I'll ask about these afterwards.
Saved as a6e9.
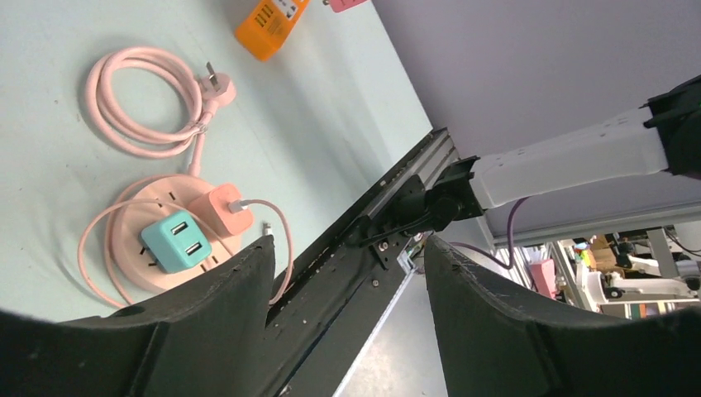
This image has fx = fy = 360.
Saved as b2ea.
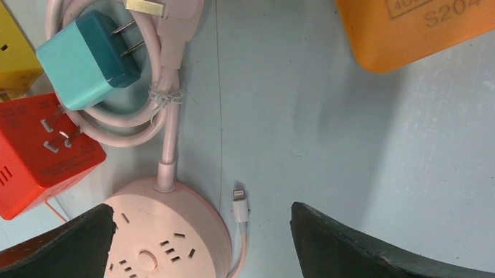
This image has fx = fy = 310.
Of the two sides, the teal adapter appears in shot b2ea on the left.
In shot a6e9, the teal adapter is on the left.
